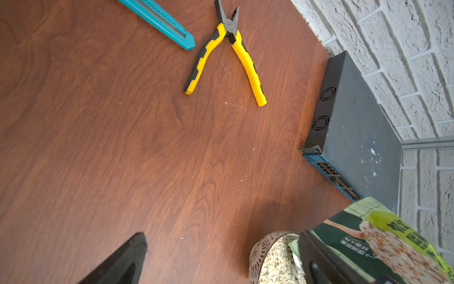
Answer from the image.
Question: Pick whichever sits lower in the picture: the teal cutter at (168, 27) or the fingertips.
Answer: The fingertips are lower in the picture.

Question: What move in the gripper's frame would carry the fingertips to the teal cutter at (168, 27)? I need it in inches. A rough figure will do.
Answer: Shift 3 in left, 5 in up and 8 in forward.

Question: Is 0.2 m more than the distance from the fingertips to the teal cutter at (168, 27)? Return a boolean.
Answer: False

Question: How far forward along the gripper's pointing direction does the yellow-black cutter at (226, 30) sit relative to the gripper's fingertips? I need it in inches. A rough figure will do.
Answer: Around 10 in to go.

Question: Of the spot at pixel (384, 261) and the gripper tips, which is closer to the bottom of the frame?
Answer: The spot at pixel (384, 261) is closer to the bottom edge than the gripper tips.

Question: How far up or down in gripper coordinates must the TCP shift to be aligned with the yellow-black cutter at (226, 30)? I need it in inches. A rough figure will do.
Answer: It's 5 in up.

